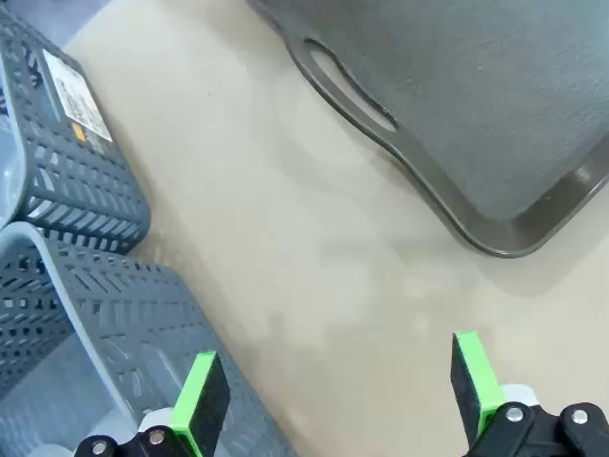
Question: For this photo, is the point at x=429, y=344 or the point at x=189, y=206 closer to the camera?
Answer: the point at x=429, y=344

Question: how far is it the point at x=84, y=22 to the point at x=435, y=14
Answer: about 1.899 meters

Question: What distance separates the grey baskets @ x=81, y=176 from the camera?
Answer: about 0.207 meters

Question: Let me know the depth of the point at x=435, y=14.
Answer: about 0.247 meters

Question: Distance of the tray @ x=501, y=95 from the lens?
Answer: about 0.233 meters

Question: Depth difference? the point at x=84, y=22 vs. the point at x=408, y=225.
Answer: about 1.321 meters

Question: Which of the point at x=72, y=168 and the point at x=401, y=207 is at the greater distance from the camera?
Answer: the point at x=401, y=207

